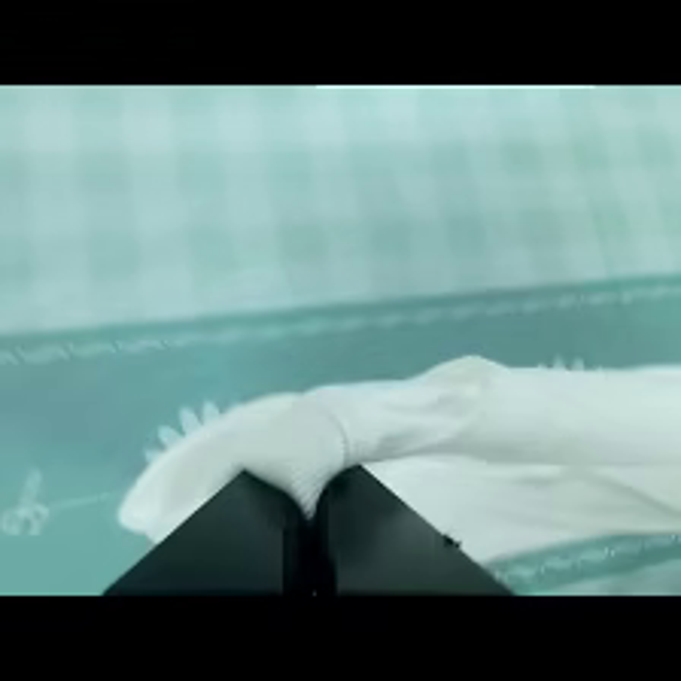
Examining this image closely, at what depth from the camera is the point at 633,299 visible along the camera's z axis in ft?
2.252

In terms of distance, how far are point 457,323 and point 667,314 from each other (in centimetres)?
21.8

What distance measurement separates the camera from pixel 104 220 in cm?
58.2

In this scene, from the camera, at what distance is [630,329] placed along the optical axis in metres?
0.676

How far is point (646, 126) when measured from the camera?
29.69 inches

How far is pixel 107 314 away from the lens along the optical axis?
558mm

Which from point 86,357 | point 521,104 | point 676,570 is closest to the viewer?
point 86,357

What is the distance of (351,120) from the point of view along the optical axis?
670mm

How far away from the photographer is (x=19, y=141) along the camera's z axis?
58.6 centimetres

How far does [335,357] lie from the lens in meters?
0.595

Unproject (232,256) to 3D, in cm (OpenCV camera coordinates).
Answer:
(-7.0, -7.8, 59.9)

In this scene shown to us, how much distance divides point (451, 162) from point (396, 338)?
18.9cm

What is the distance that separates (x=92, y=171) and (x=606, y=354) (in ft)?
1.553

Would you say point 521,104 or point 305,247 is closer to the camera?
point 305,247

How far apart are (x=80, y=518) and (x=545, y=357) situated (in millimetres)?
407

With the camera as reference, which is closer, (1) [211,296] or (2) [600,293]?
(1) [211,296]

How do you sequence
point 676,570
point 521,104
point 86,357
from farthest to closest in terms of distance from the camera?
point 521,104, point 676,570, point 86,357

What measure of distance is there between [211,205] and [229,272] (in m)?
0.062

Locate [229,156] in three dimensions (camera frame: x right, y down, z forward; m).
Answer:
(-0.076, -0.168, 0.628)

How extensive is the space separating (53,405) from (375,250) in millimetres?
292

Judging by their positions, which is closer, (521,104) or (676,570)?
(676,570)

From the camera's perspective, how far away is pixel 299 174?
639mm

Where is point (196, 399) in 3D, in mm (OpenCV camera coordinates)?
(-92, 36, 555)
